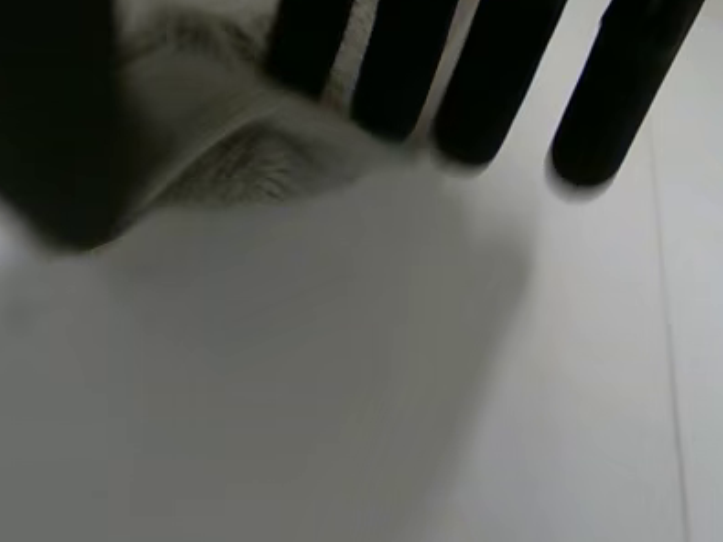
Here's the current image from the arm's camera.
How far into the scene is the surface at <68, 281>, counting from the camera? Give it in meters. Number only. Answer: 0.128
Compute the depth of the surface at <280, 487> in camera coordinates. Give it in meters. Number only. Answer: 0.122
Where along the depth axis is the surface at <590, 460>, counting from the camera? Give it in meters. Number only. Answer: 0.156
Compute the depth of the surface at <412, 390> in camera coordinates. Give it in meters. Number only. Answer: 0.147
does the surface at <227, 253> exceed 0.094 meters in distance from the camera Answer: Yes.
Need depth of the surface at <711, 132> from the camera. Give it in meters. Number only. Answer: 0.312
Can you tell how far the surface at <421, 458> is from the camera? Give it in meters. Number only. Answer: 0.138
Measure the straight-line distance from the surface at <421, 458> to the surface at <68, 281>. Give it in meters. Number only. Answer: 0.073
